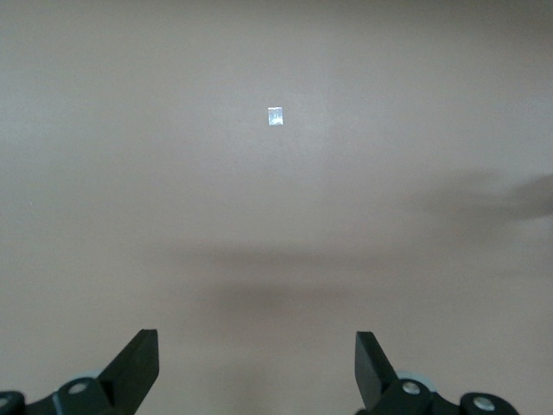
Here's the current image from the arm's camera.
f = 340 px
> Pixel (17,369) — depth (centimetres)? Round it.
65 cm
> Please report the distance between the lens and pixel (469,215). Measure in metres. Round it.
0.60 m
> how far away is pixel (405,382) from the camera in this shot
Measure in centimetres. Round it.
11 cm
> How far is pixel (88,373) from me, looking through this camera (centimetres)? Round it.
65 cm
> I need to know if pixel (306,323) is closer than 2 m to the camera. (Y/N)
Y
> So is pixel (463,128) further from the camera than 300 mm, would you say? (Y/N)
Y
